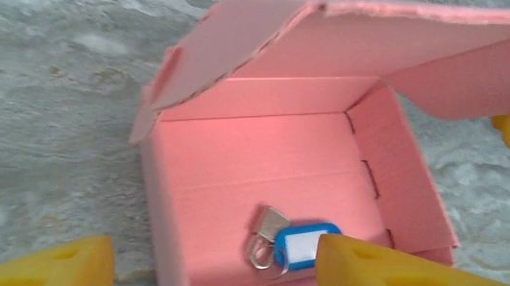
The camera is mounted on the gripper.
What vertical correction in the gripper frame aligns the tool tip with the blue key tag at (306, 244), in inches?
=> The up/down offset of the blue key tag at (306, 244) from the tool axis, in the gripper's frame, is 3.1 in down.
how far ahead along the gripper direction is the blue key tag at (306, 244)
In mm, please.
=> About 86 mm along the axis.
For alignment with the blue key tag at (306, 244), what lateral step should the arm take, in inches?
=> Roughly 2.0 in to the right for the blue key tag at (306, 244).
